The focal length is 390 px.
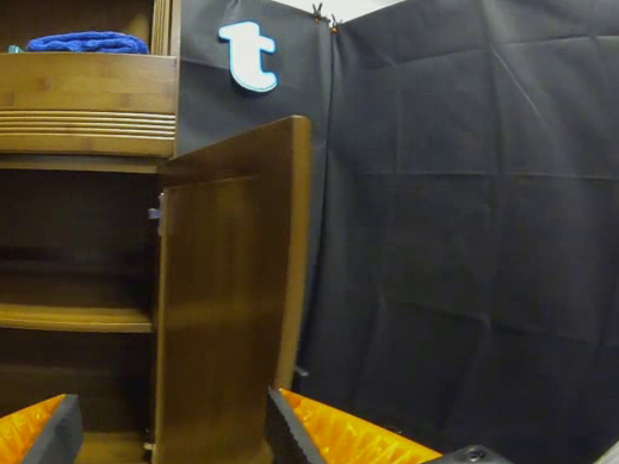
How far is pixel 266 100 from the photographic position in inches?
44.55

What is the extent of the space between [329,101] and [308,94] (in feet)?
0.311

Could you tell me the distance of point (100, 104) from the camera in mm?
369

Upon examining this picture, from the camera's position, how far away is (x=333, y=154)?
1.268m

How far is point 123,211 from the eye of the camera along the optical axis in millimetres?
725

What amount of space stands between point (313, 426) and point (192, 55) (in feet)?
3.767

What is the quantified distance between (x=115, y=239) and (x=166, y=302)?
16.04 inches

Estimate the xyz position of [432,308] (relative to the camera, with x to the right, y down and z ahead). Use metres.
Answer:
(0.337, 0.219, 0.966)

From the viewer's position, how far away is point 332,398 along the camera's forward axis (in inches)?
46.08

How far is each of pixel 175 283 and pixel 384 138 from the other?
0.915 metres

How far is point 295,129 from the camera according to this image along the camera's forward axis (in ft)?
0.655

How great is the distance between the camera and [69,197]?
660 mm

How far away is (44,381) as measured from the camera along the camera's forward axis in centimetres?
62.4

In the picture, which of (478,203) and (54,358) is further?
(478,203)

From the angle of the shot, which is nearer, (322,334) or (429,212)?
(429,212)

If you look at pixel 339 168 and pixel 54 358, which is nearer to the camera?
pixel 54 358

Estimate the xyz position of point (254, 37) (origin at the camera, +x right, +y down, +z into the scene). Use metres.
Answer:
(-0.126, -0.708, 1.089)
